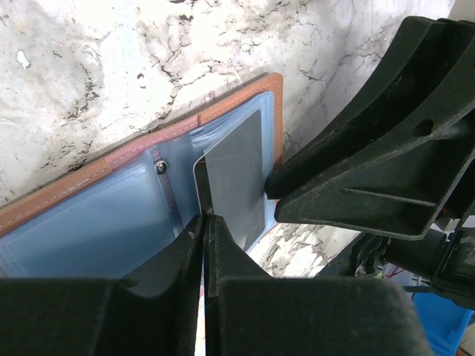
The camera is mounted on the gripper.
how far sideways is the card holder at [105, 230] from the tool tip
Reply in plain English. The off-center distance of the card holder at [105, 230] from the gripper centerline is 36 mm to the left.
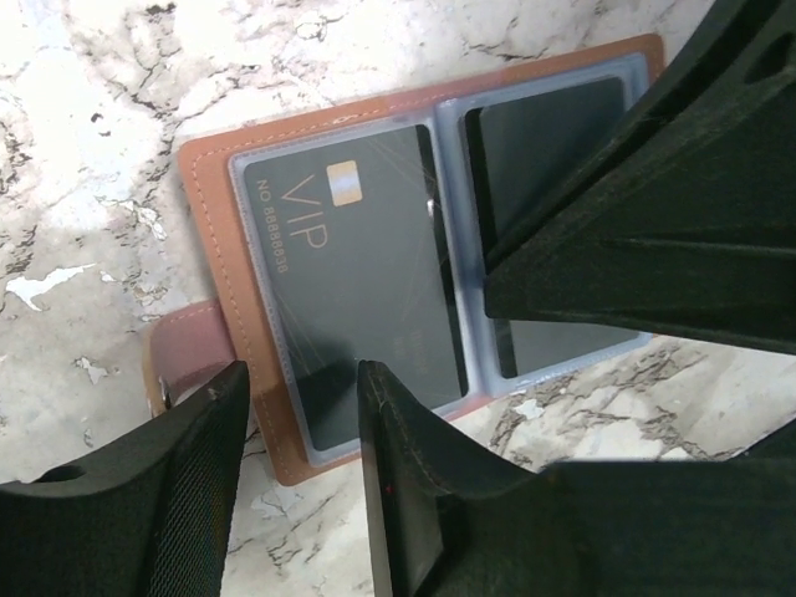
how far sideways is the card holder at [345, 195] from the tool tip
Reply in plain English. The off-center distance of the card holder at [345, 195] from the gripper centerline is 12 mm to the right.
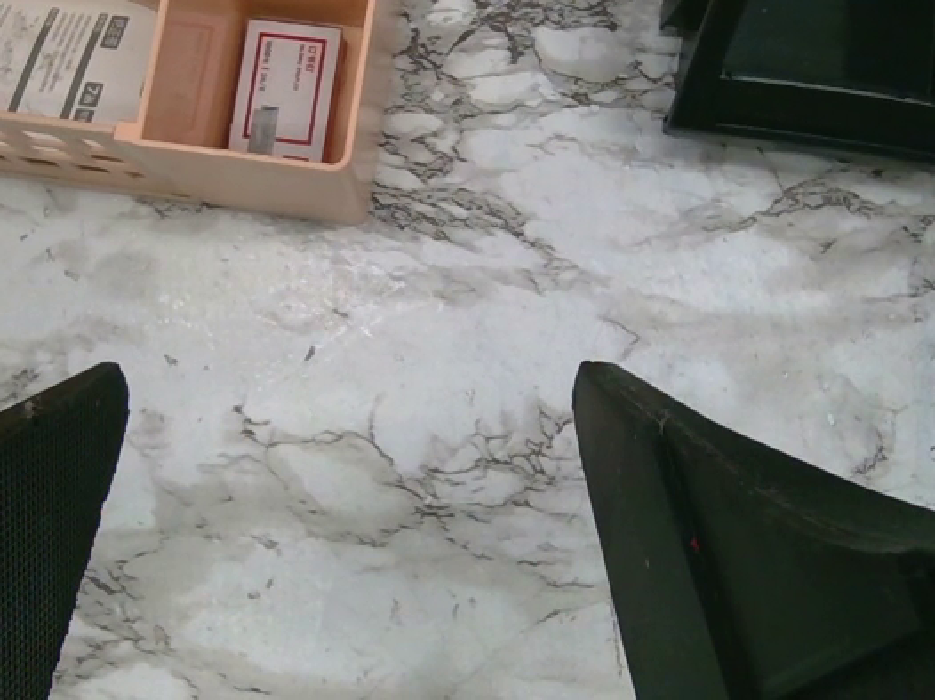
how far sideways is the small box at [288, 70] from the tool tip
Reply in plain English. The off-center distance of the small box at [288, 70] from the gripper centerline is 30 mm to the left.
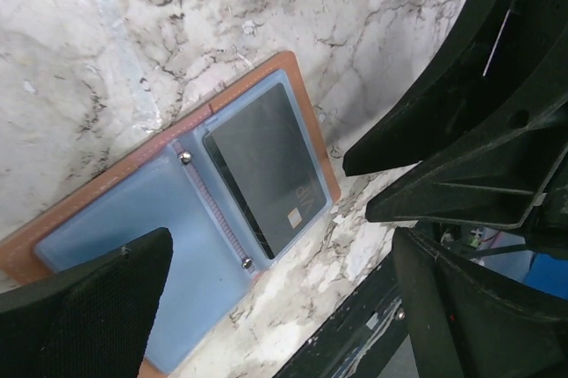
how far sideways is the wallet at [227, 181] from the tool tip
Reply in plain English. The off-center distance of the wallet at [227, 181] from the gripper centerline is 28 mm to the left.
